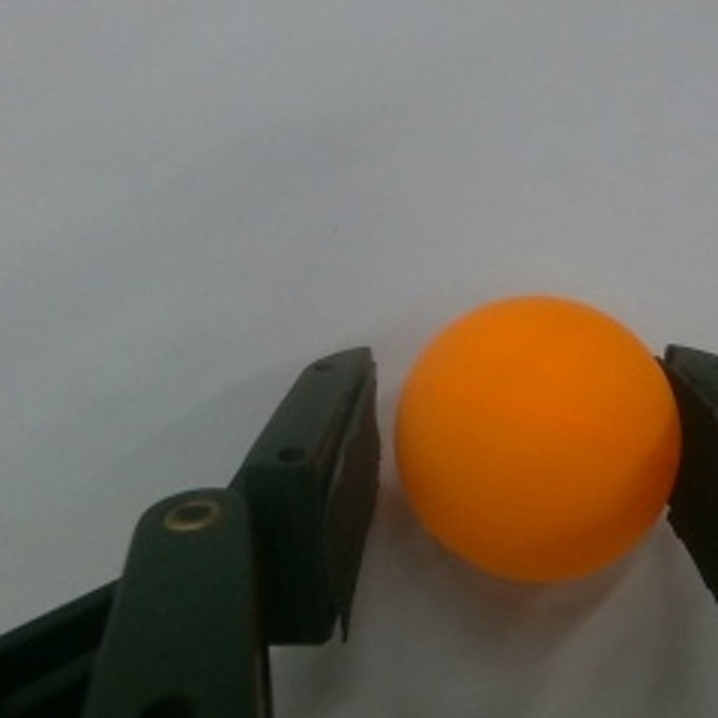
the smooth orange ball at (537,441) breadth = 3.3 centimetres
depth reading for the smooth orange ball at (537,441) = 7.0 centimetres
